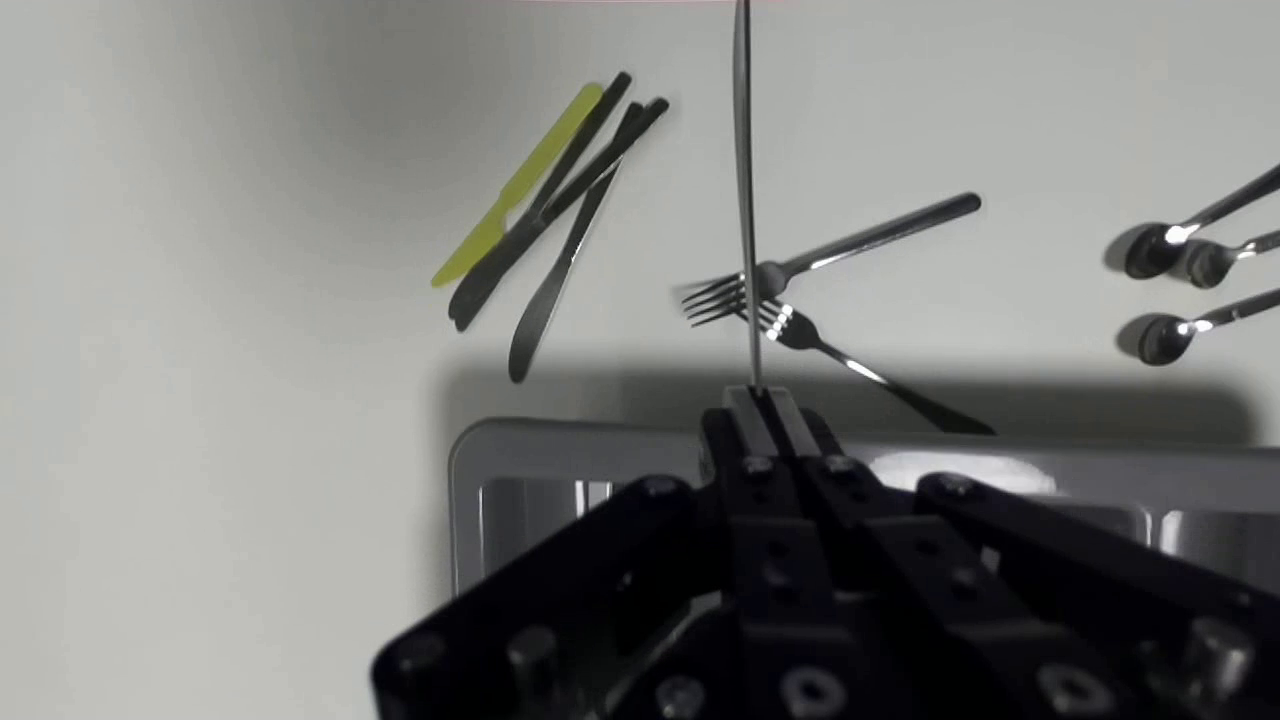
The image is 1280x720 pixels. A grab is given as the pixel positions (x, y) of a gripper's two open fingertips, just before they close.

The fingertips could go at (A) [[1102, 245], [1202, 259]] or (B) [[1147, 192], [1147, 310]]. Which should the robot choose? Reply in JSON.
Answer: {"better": "B", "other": "blocked"}

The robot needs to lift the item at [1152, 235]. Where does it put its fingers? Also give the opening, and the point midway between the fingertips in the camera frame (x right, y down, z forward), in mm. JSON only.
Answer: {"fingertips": [[1143, 311], [1153, 192]], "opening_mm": 75, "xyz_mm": [329, -68, 435]}

